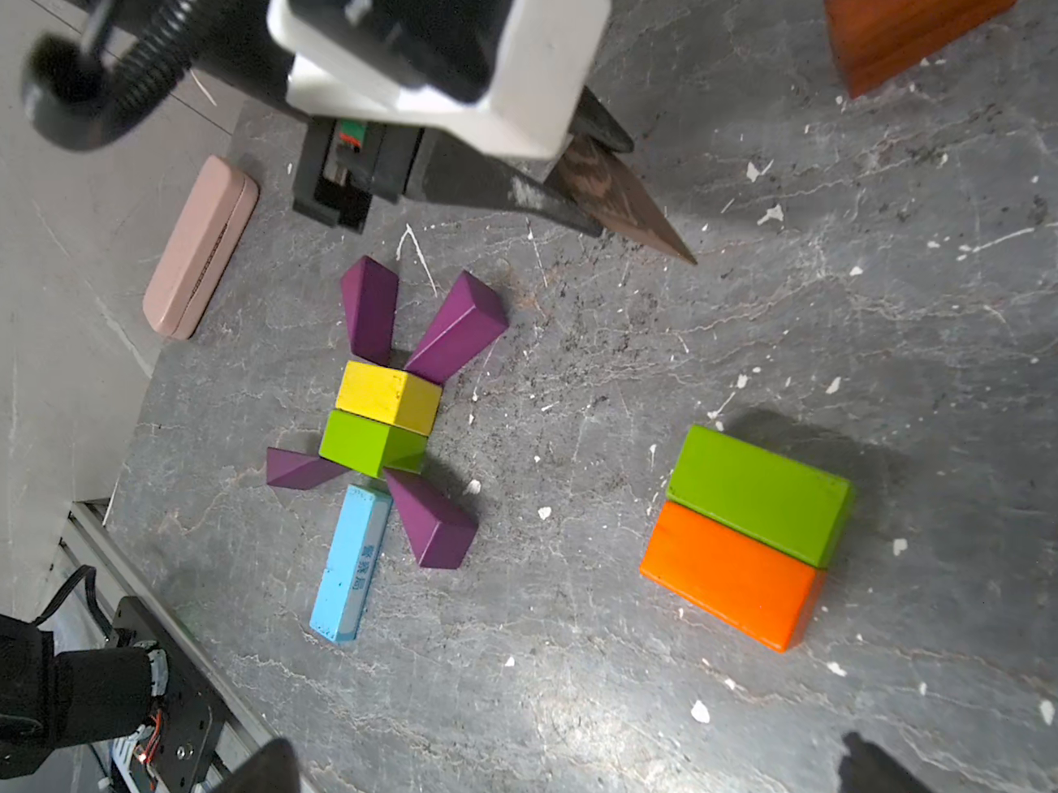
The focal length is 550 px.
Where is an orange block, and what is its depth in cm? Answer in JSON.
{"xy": [733, 586], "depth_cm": 20.1}
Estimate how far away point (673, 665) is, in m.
0.236
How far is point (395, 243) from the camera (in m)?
0.399
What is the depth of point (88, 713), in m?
0.382
